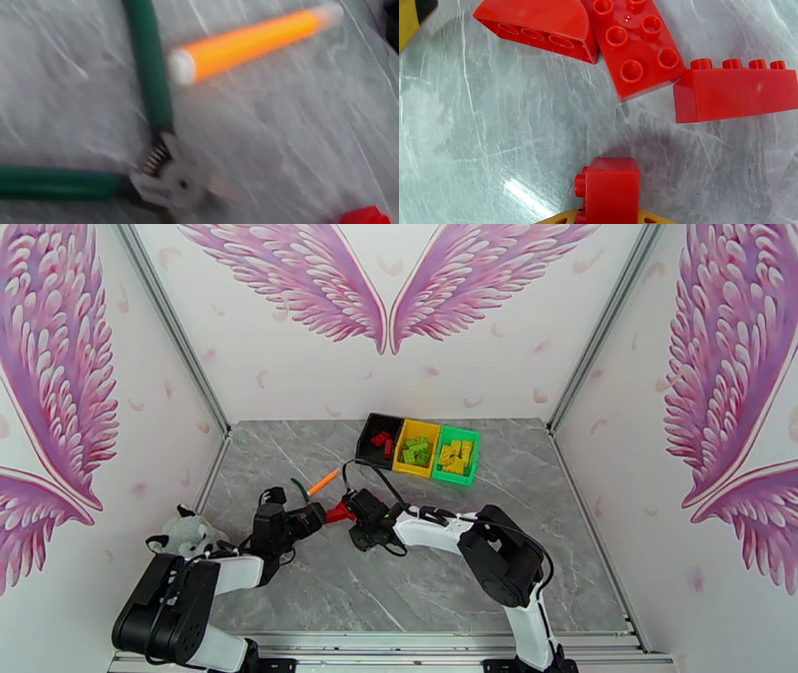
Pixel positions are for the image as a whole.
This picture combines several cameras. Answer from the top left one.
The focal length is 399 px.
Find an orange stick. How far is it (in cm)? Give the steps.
Location: (250, 45)
Endpoints: (250, 25), (261, 57)
Size in pixels = √((261 - 250)² + (57 - 25)²) = 34 px
Actual size ≈ 1.6 cm
Distance from the camera = focal length · actual size / size in pixels = 399 · 1.6 / 34 = 18.8 cm
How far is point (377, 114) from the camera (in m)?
0.245
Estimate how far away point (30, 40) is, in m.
0.127
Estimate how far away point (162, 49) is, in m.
0.163
